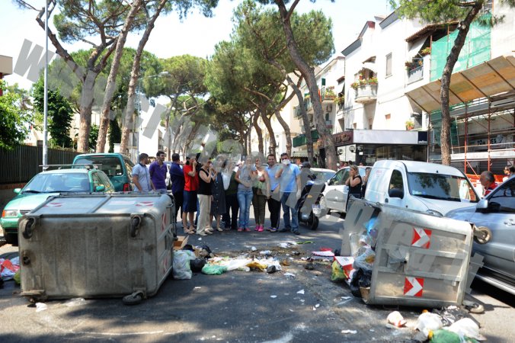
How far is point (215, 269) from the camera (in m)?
6.250
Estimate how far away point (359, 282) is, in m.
5.125
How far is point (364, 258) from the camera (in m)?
5.324
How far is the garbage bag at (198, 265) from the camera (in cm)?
628.5
